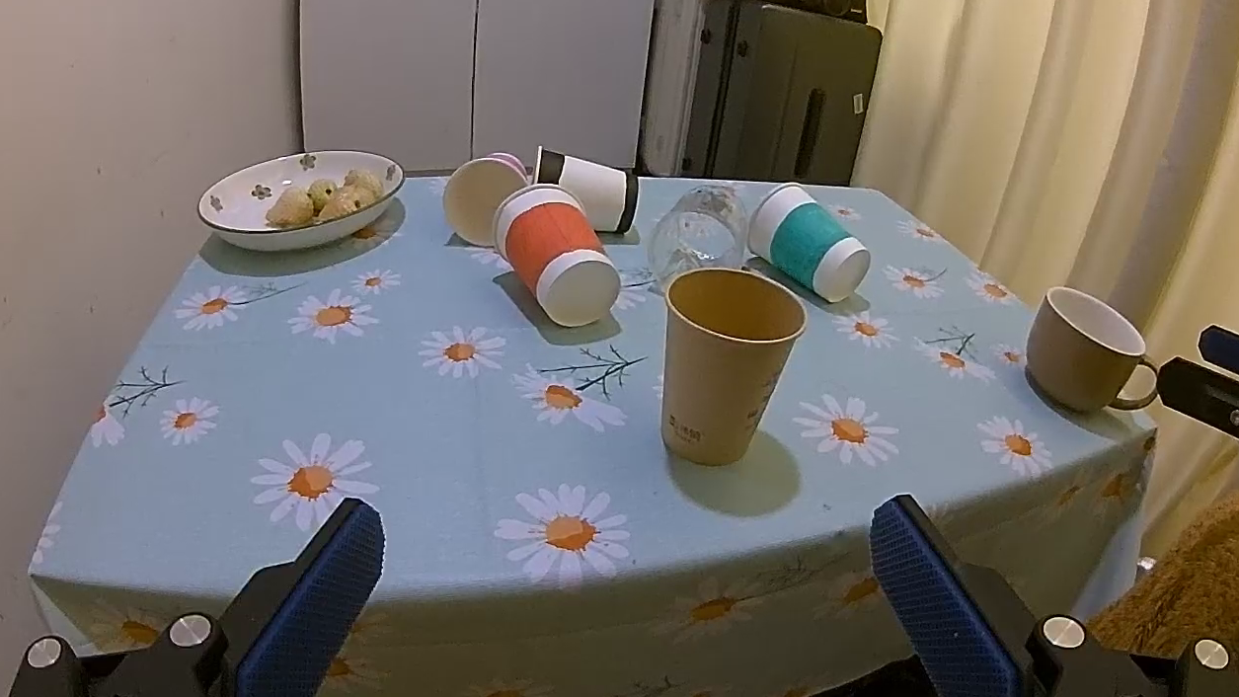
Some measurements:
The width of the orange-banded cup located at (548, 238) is 5.8 cm.
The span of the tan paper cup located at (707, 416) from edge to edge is 5.7 cm.
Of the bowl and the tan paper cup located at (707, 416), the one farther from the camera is the bowl.
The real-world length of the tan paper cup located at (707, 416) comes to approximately 10.3 cm.
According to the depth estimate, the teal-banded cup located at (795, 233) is 48.4 cm from the camera.
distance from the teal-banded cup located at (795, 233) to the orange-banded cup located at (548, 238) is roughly 20.8 cm
